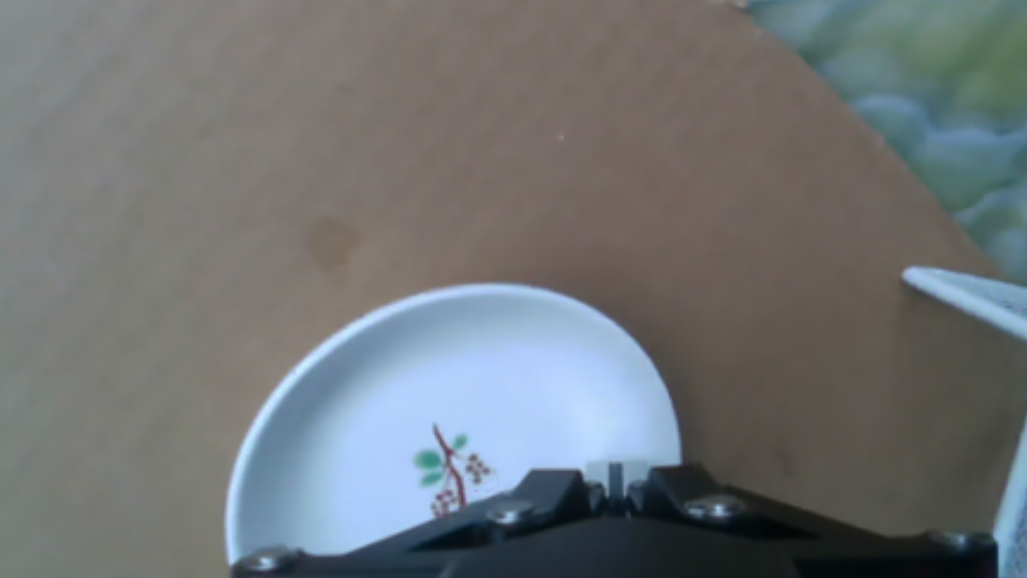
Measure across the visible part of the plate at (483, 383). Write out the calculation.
Actual size ≈ 8.3 cm
Edges: (235, 463), (643, 352)
Size in pixels = √((643 - 235)² + (463 - 352)²) = 423 px
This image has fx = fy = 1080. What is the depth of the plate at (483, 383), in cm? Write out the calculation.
Depth = focal length · actual size / size in pixels = 1080 · 8.3 / 423 = 21.2 cm
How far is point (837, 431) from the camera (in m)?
0.296
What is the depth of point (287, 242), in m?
0.229
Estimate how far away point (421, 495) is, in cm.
22.8
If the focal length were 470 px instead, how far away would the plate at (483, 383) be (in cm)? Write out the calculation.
Depth = focal length · actual size / size in pixels = 470 · 8.3 / 423 = 9.2 cm
